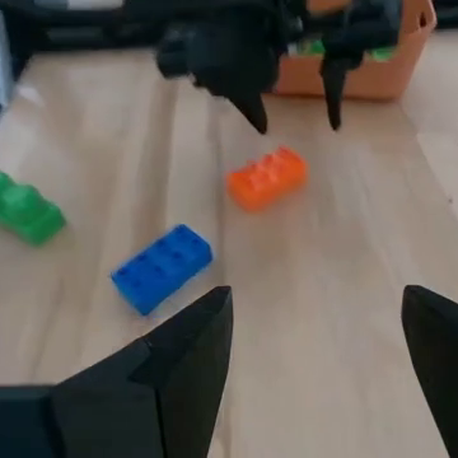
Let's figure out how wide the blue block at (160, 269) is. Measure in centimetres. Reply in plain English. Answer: The blue block at (160, 269) is approximately 3.5 cm in width.
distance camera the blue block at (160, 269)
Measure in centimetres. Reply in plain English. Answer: The blue block at (160, 269) sits 27.6 cm from the camera.
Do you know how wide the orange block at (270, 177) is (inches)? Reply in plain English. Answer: For the orange block at (270, 177), the width is 1.4 in.
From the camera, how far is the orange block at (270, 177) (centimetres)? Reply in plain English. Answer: The orange block at (270, 177) sits 34.1 cm from the camera.
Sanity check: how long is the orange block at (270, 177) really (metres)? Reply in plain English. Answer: End to end, the orange block at (270, 177) spans about 0.065 m.
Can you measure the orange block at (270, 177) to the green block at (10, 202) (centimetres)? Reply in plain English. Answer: Measured in 3D, the distance from the orange block at (270, 177) to the green block at (10, 202) is 19.3 cm.
